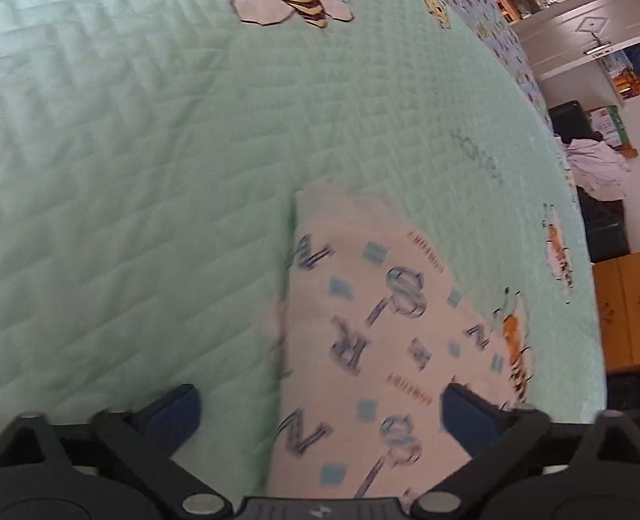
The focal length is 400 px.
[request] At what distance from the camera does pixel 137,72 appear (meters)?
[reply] 0.157 meters, roughly.
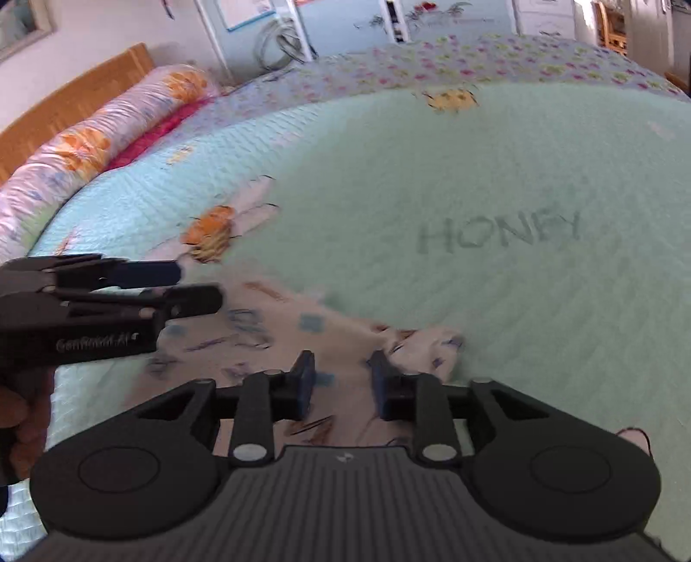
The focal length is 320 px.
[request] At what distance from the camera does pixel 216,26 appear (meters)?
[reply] 1.690 meters, roughly.
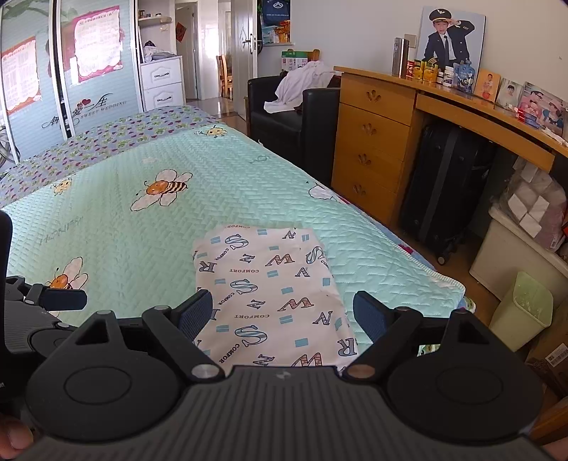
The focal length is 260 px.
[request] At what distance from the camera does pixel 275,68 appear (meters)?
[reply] 2.171 meters, roughly.
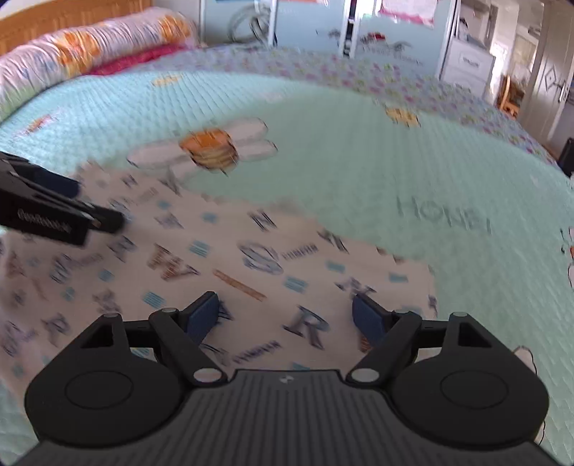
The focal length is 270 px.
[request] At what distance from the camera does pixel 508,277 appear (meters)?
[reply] 0.189 meters, roughly.
